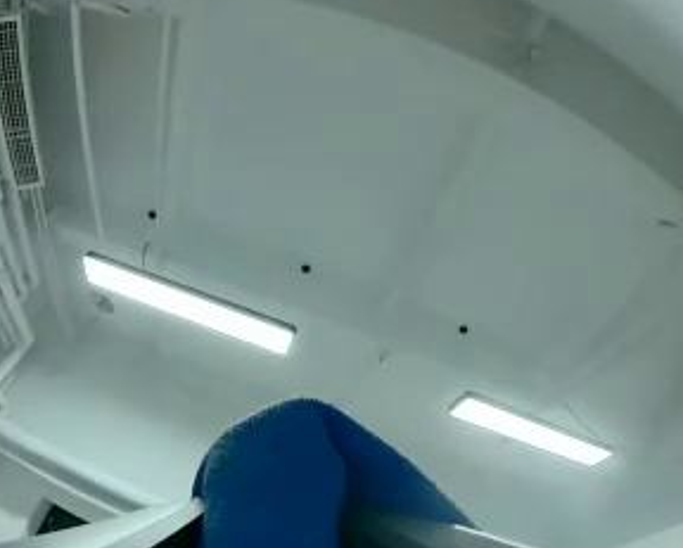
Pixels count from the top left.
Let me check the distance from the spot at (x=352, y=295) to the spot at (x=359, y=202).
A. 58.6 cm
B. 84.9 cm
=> A. 58.6 cm
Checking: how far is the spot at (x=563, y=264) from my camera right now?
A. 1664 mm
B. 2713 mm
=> A. 1664 mm
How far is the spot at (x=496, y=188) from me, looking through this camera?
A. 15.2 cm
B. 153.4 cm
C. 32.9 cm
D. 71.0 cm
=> B. 153.4 cm
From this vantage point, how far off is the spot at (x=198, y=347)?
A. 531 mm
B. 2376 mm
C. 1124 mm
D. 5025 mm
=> B. 2376 mm
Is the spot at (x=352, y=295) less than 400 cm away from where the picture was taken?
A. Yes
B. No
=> A. Yes
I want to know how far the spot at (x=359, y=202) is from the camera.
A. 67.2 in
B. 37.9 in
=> A. 67.2 in
